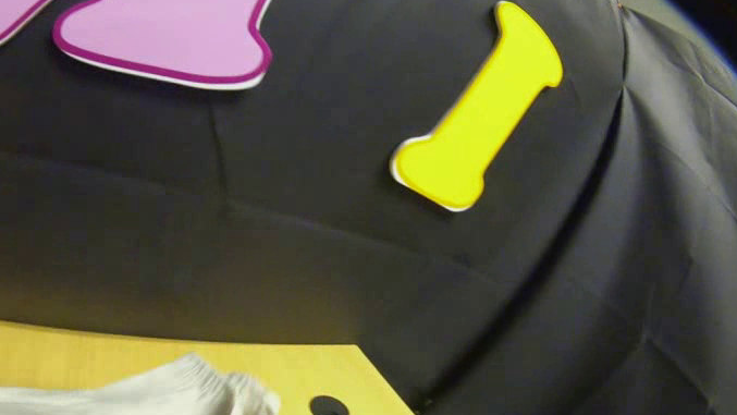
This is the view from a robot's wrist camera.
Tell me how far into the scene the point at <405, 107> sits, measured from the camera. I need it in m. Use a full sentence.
In camera coordinates, the point at <405, 107> has a depth of 0.289 m.
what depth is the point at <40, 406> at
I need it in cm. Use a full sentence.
The estimated depth of the point at <40, 406> from the camera is 13.6 cm.
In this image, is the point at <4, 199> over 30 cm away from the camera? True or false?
false
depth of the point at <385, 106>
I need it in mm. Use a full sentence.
In this image, the depth of the point at <385, 106> is roughly 278 mm.
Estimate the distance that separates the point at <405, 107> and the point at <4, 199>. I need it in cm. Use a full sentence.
A string stretched from the point at <405, 107> to the point at <4, 199> would measure 32.0 cm.
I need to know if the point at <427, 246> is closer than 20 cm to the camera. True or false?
false
